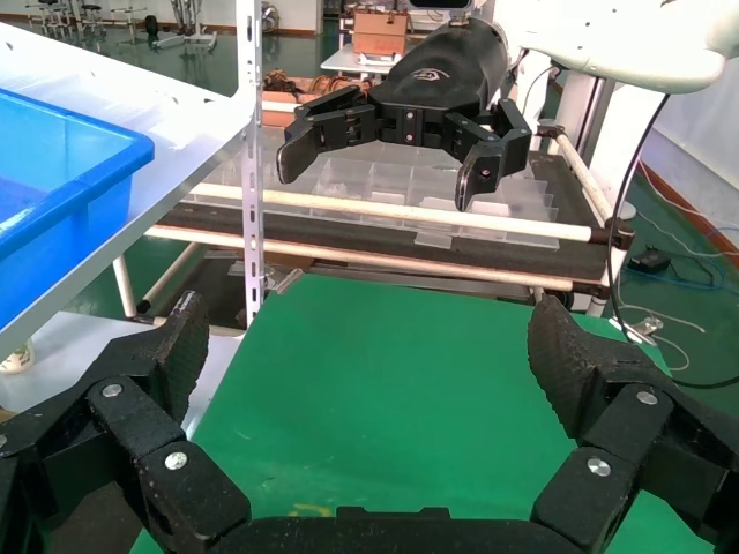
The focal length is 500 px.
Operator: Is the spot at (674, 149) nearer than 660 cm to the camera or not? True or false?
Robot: true
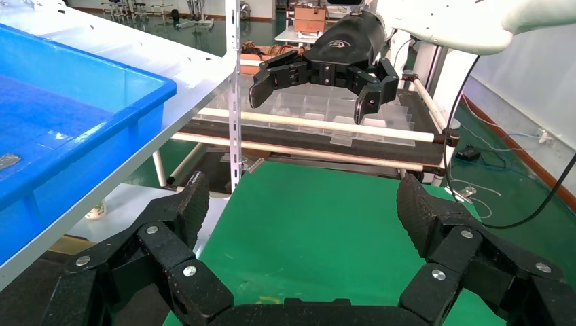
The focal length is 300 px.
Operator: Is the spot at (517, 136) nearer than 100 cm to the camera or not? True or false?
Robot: false
